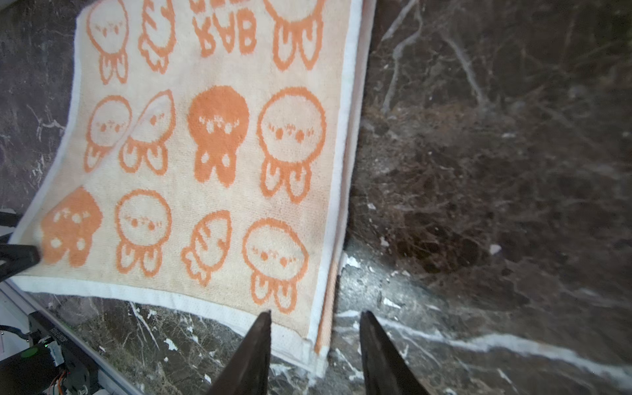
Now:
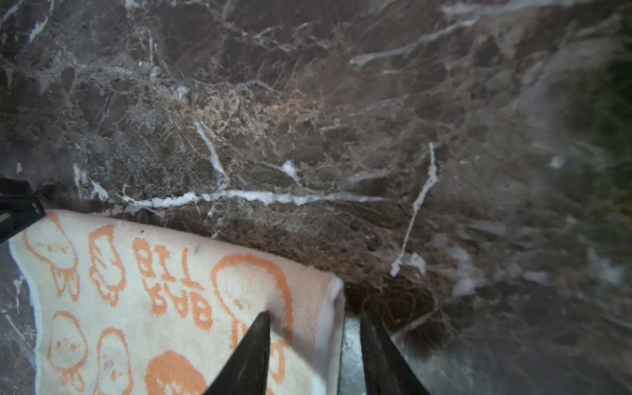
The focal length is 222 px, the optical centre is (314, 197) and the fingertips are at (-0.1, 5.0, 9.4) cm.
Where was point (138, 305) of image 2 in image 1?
[187, 57]
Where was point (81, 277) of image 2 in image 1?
[129, 54]
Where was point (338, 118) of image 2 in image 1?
out of view
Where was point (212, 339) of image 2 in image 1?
[255, 57]
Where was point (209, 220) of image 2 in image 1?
out of view
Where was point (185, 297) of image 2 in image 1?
[232, 22]
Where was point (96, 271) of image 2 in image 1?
[146, 37]
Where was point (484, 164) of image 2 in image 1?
out of view
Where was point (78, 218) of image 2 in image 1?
out of view
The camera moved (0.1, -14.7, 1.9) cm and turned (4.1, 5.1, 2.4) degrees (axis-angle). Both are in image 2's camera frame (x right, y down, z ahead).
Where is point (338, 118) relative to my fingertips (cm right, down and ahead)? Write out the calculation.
Same point in image 1: out of view, so can't triangulate
Estimated depth ≈ 10.2 cm
Right of the camera ≈ 1.1 cm
Down from the camera ≈ -3.4 cm
Offset = (right, down, depth) - fingertips = (1.1, -3.4, 10.2) - (-0.1, 5.0, 9.4) = (1.2, -8.4, 0.8) cm
Would closing now pinch that exact spot? no
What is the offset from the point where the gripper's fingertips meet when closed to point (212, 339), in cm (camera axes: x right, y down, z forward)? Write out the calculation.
Same point in image 1: (255, 57)
Lens distortion: small
Without the rotation = (255, 57) rotated by (-4.1, -5.1, -2.4) degrees = (231, 78)
Parallax in y = 78 - 339 = -261 px
Pixels from centre = 78 - 197 = -119 px
Depth = (focal length * move down - pixels from centre * move ahead) / parallax = (222 * (-14.7) - (-119) * 1.9) / (-261) = (-3263.4 - (-226.1)) / (-261) = -3037.3 / (-261) = 11.6 cm
Right of the camera ≈ -5.3 cm
Down from the camera ≈ 7.0 cm
Offset = (right, down, depth) - fingertips = (-5.3, 7.0, 11.6) - (-0.1, 5.0, 9.4) = (-5.2, 2.0, 2.2) cm
Would closing now pinch that exact spot? no
